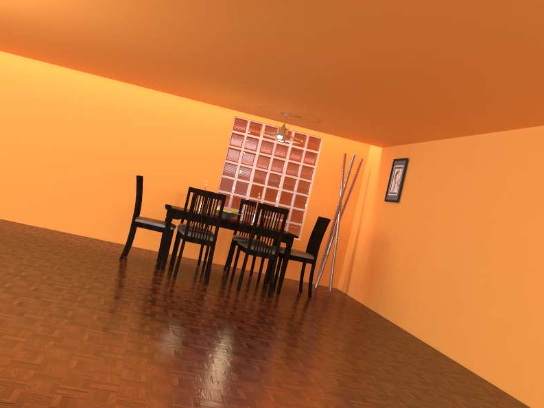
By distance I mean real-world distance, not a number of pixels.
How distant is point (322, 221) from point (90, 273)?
8.05 ft

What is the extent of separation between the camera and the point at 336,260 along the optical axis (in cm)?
729

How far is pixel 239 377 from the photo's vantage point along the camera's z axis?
2.81m

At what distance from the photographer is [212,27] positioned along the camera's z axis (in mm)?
3421

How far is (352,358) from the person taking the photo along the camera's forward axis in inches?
148

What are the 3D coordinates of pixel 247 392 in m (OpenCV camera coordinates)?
(-0.10, 0.81, 2.63)

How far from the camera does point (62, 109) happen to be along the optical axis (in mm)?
6648

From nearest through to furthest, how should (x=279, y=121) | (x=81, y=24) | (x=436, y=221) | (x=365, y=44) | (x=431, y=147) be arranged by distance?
1. (x=365, y=44)
2. (x=81, y=24)
3. (x=436, y=221)
4. (x=431, y=147)
5. (x=279, y=121)

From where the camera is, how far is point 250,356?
3224 mm

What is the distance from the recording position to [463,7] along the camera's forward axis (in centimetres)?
233

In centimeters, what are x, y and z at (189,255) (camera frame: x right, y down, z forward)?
(-94, 59, 697)

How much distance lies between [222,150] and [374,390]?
4308 mm

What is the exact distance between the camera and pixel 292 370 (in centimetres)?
315

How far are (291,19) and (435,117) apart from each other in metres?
1.95

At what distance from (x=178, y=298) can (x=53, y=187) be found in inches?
118

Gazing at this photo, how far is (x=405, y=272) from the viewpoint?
5.57 metres

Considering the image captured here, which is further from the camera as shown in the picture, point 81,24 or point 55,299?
point 81,24

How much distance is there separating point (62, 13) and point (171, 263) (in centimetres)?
284

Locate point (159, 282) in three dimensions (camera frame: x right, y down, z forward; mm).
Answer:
(-906, 629, 4897)

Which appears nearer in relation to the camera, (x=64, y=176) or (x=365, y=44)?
(x=365, y=44)

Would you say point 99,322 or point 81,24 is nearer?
point 99,322

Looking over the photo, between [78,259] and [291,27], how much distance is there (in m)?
2.97

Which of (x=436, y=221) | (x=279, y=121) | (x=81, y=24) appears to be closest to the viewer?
(x=81, y=24)
